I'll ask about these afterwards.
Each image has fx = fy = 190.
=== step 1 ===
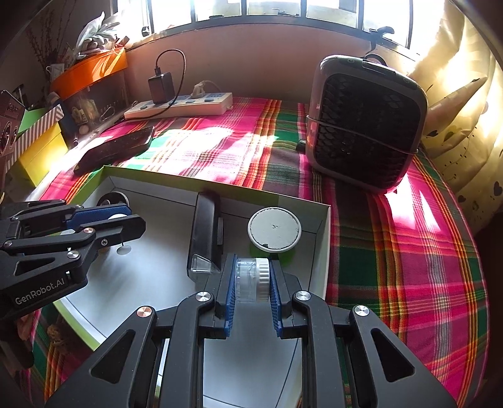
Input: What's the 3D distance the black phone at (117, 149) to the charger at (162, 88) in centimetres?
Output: ~17.3 centimetres
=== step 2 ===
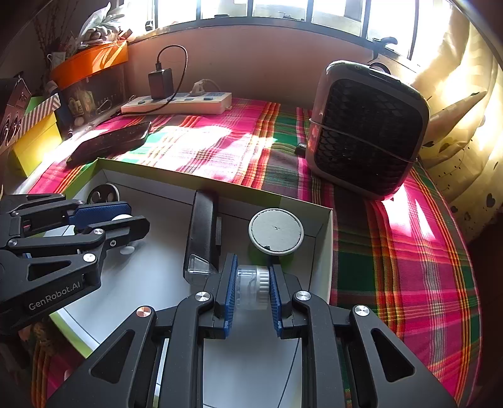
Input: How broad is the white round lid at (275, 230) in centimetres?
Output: ~3.4 centimetres
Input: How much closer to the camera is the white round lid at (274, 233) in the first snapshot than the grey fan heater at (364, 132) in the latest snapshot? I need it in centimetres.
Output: 2.2 centimetres
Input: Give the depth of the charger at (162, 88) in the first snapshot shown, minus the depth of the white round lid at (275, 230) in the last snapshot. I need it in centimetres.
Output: 19.9 centimetres
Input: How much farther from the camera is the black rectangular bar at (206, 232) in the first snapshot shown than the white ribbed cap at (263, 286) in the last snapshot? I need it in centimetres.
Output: 2.7 centimetres
